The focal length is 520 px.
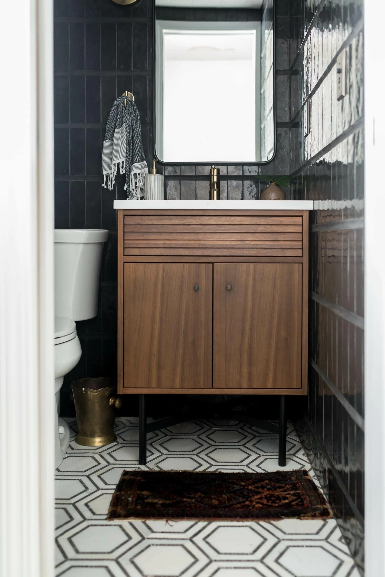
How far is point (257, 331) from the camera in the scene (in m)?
1.90

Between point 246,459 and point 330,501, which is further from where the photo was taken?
point 246,459

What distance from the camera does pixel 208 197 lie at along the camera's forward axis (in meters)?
2.46

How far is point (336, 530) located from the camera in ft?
4.96

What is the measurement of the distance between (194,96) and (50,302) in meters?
1.62

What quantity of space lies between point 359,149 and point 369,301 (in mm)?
393

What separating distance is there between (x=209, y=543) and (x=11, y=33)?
53.2 inches

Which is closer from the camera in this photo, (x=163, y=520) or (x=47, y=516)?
(x=47, y=516)

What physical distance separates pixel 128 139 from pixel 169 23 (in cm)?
56

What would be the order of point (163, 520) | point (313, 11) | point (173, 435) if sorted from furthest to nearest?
1. point (173, 435)
2. point (313, 11)
3. point (163, 520)

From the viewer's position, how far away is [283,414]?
1961mm

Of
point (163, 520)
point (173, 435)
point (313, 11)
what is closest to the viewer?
point (163, 520)

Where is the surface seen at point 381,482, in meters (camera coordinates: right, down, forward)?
(0.41, 0.42, 1.11)

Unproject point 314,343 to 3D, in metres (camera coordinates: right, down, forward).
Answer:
(0.46, 0.21, 1.95)

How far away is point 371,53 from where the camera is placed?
1138 millimetres

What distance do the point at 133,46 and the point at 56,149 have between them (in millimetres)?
602

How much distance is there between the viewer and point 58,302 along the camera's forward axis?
2244mm

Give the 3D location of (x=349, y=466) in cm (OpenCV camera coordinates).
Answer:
(43, 48, 140)

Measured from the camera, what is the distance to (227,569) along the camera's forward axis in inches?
51.8

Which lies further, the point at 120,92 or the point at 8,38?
the point at 120,92

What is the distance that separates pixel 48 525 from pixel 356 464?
0.77m

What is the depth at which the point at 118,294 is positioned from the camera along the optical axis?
1887mm

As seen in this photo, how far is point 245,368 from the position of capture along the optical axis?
75.0 inches
